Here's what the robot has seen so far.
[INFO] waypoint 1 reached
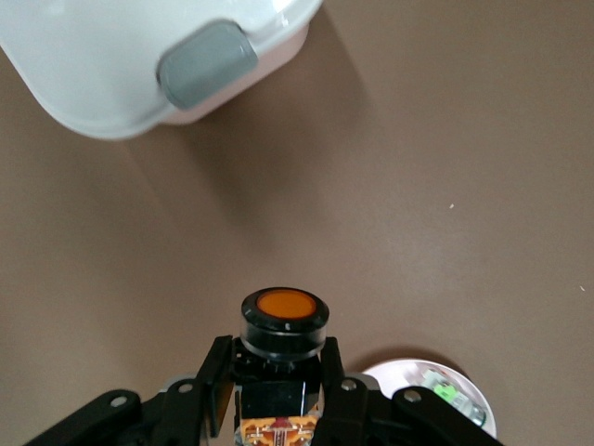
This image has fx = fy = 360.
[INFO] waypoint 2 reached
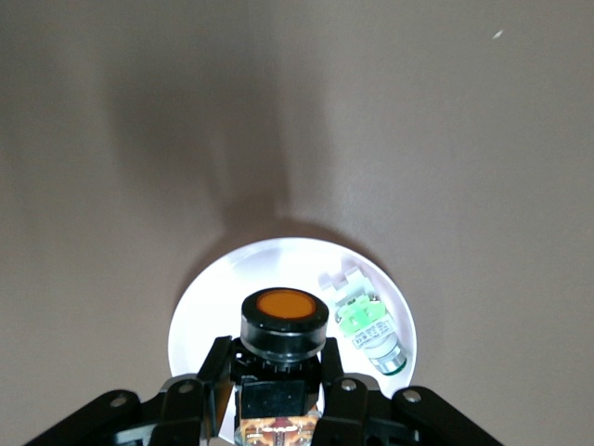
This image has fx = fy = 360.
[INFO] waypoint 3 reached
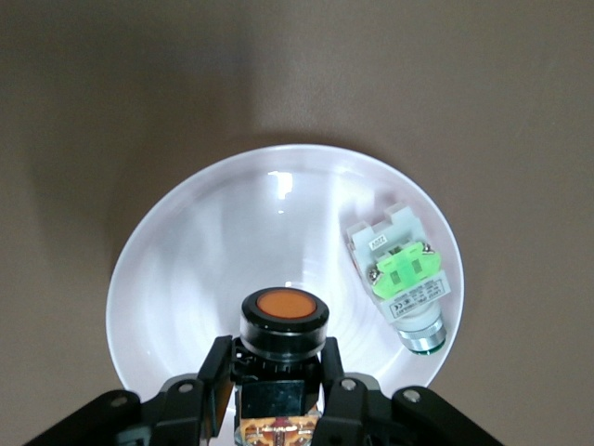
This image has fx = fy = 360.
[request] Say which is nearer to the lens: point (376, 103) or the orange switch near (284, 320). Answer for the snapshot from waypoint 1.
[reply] orange switch near (284, 320)
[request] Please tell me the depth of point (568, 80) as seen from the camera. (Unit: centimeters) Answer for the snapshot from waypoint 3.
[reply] 18.8
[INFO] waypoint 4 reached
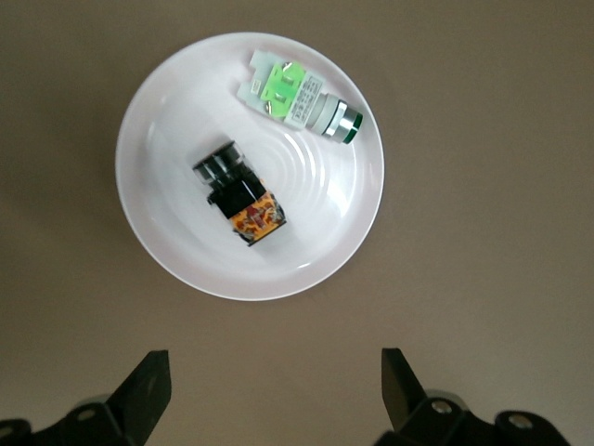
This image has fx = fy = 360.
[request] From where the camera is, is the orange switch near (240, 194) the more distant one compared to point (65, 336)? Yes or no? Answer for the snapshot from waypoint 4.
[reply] no
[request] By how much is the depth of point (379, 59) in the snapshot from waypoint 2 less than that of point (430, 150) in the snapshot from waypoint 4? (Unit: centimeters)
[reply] 4.3
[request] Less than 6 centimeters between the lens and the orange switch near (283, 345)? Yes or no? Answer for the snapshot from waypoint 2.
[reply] no
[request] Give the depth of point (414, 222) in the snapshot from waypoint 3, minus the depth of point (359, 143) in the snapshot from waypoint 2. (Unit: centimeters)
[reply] -7.2
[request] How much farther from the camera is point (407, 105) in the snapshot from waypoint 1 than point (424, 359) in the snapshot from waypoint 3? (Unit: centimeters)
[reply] 16.0
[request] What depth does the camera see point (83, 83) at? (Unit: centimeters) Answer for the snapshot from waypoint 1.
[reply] 24.3
